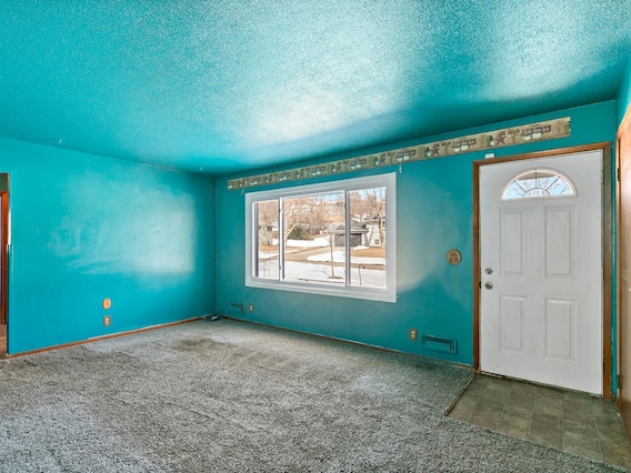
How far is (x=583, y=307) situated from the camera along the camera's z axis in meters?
2.93

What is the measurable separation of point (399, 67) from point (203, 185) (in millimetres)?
4346

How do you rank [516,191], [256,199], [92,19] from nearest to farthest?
[92,19] < [516,191] < [256,199]

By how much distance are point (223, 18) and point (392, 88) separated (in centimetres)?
133

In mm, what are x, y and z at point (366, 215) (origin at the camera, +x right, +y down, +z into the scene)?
(640, -258, 4353)

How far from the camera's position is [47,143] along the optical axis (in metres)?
4.04

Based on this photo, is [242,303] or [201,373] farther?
[242,303]

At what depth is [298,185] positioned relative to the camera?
16.2ft

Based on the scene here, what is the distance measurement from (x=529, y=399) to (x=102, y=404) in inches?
134

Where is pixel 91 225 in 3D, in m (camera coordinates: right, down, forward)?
(-2.90, -0.14, 4.51)

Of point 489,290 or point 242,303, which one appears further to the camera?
point 242,303

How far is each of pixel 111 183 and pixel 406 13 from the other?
4399mm

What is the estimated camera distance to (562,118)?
3019 mm

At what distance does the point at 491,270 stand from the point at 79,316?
4.85m

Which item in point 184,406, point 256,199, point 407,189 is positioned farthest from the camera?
point 256,199

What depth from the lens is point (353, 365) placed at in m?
3.56

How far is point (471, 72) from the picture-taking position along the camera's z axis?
7.71 feet

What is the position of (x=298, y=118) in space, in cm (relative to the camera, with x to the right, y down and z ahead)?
(-16, -109, 319)

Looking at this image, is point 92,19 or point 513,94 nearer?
point 92,19

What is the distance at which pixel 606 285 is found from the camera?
9.31ft

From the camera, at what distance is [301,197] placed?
5002mm

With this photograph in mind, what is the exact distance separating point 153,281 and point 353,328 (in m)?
3.04

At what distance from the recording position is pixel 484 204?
3407 mm
